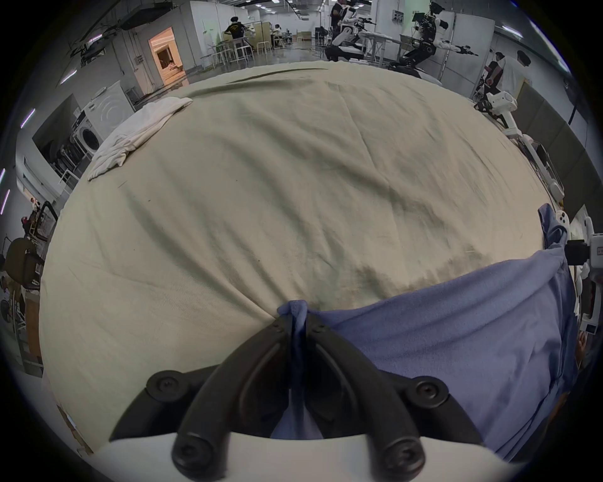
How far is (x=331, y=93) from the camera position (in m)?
0.22

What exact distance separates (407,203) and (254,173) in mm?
123

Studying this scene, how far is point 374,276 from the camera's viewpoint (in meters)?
0.10

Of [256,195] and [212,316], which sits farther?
[256,195]

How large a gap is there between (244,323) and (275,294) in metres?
0.03

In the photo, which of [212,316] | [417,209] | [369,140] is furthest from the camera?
[369,140]

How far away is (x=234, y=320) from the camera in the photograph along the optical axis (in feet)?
0.30

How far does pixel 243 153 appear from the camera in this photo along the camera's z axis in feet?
0.49

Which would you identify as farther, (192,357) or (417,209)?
(417,209)

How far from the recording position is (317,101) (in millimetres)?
199

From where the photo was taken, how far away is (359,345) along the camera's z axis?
9.5cm

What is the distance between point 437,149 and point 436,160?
0.03 m

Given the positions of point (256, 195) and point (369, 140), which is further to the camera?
point (369, 140)

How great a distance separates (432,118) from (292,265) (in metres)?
0.33

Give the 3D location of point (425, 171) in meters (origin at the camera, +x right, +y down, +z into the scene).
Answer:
(0.118, -0.067, 0.135)

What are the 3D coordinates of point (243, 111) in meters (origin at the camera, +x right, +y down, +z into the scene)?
(-0.081, -0.180, 0.195)

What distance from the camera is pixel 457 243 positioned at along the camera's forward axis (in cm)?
10.5

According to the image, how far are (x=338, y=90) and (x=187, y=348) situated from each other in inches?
14.74

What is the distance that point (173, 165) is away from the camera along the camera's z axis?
0.15 meters

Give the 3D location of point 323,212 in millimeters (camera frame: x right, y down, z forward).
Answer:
(15, -19, 117)

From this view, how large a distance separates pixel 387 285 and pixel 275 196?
0.313ft

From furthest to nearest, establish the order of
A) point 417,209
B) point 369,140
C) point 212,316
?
1. point 369,140
2. point 417,209
3. point 212,316

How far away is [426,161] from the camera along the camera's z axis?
14.2cm
